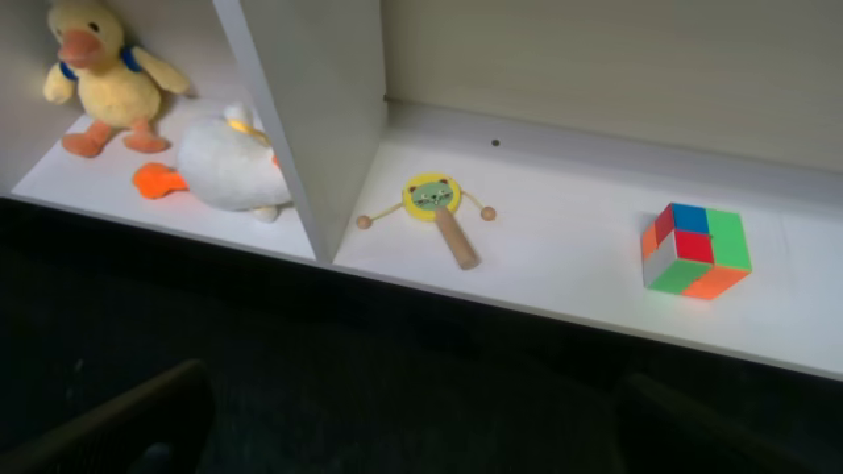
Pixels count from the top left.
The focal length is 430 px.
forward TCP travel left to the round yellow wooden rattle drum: 28.0 cm
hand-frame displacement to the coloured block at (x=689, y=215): right 19.6 cm, down 6.0 cm, forward 22.0 cm
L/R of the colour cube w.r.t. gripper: right
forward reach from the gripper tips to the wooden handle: 22.4 cm
